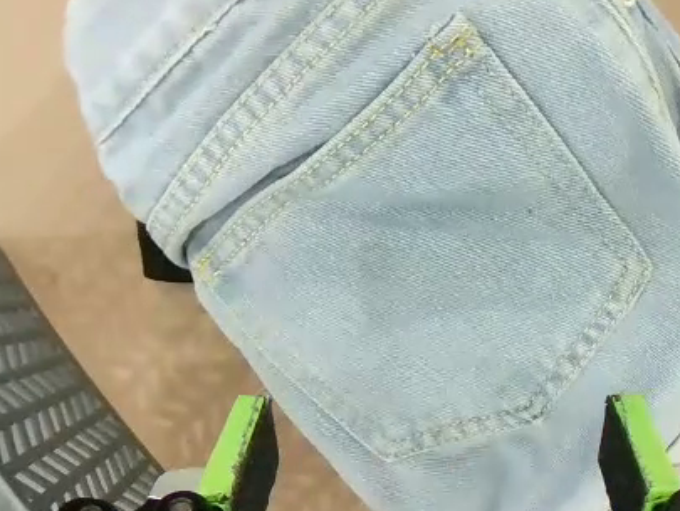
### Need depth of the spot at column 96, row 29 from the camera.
17.6 cm.

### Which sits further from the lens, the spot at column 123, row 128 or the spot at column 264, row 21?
The spot at column 123, row 128.

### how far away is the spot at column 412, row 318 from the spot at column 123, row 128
11.3 cm.

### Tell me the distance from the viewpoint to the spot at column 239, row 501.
11.2 cm.

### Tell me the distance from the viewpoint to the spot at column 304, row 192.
18.2 cm.

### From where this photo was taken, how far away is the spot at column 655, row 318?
18.1 cm.

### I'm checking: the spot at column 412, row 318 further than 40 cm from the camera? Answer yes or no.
No.

